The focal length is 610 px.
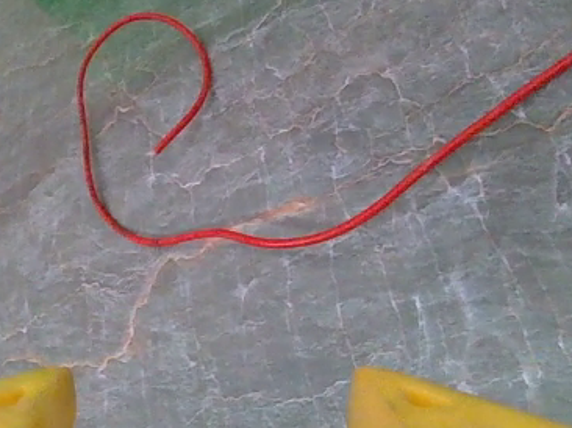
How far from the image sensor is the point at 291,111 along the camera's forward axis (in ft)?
0.79

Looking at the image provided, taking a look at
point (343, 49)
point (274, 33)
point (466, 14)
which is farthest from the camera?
point (274, 33)

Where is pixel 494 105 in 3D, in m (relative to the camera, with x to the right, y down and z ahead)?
(0.063, -0.034, 0.193)

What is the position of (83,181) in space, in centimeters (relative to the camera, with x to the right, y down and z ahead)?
(-10.5, -1.7, 30.8)

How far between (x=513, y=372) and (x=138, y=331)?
0.15m

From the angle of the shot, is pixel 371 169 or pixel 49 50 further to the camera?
pixel 49 50

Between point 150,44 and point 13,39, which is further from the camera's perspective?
point 13,39

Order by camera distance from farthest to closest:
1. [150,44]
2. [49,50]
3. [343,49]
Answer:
[49,50]
[150,44]
[343,49]

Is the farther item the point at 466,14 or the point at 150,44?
the point at 150,44

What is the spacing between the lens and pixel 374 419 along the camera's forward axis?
8.5 centimetres

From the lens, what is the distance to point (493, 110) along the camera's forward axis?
7.36 inches

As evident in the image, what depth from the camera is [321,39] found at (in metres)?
0.24

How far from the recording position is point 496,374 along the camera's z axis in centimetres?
17.5

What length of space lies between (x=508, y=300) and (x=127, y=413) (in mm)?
155

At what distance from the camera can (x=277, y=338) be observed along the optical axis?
21.7 centimetres

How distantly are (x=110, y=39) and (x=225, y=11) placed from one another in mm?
88

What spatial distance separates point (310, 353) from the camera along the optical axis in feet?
0.68

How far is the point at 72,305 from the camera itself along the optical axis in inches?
11.27

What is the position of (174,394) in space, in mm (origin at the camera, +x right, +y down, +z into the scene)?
(-43, 69, 237)

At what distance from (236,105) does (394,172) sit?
3.23 inches

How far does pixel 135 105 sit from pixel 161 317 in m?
0.11

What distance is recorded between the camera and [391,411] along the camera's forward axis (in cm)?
7.9
